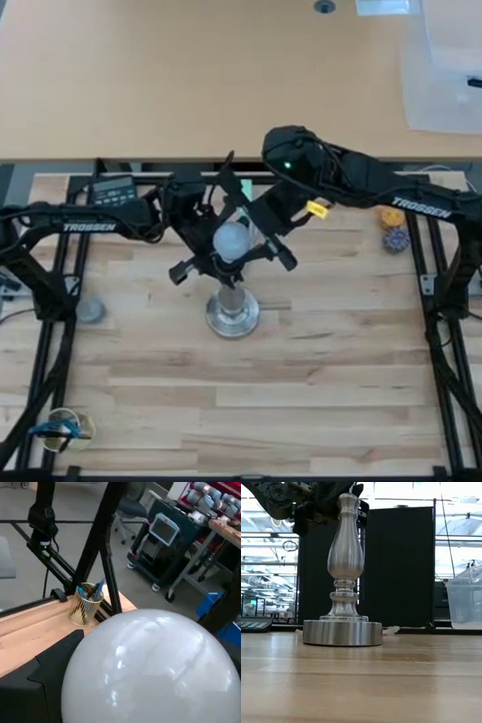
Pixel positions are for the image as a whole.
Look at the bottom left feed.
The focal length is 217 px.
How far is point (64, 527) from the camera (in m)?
2.76
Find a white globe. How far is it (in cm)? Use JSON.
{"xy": [153, 666], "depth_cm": 6.8}
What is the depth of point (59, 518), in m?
2.81
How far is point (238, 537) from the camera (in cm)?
192.8
